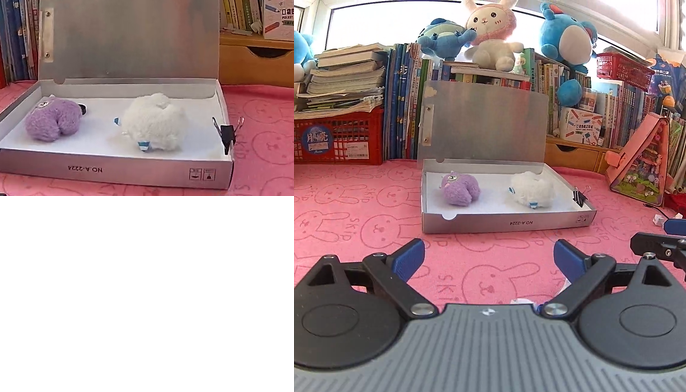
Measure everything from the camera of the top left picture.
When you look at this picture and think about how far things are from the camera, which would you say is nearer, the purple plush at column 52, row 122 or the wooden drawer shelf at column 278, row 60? the purple plush
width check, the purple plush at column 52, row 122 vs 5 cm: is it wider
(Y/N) Y
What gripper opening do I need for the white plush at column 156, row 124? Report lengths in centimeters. 8.2 cm
